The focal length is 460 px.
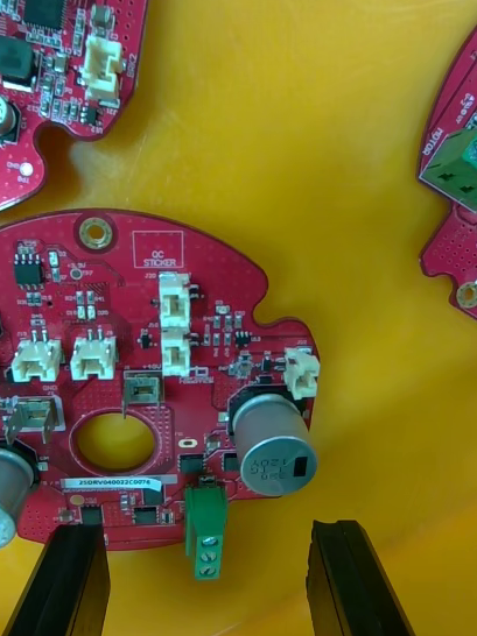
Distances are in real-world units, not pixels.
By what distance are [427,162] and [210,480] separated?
0.089m

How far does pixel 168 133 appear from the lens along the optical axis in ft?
0.309

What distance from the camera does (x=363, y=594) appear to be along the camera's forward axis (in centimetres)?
8.2

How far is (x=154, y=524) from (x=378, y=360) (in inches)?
2.82

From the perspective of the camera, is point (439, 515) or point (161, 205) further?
point (439, 515)

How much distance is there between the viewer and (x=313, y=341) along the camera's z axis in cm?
10.0

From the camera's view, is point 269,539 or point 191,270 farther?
point 269,539

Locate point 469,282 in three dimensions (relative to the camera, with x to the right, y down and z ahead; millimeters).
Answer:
(53, -8, 108)

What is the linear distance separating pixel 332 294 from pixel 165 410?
48 mm

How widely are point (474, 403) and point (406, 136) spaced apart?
7.1 centimetres

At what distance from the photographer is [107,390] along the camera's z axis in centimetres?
9.9

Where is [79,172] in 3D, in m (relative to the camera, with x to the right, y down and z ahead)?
(-0.033, -0.030, 0.094)

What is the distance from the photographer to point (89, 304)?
89 millimetres

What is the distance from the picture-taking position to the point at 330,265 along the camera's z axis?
108 millimetres

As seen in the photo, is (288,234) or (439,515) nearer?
(288,234)

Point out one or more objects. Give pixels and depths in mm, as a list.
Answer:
- round red circuit board (118, 309): 90 mm

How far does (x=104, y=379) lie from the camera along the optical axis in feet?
0.318

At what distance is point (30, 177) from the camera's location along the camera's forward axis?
0.081 metres
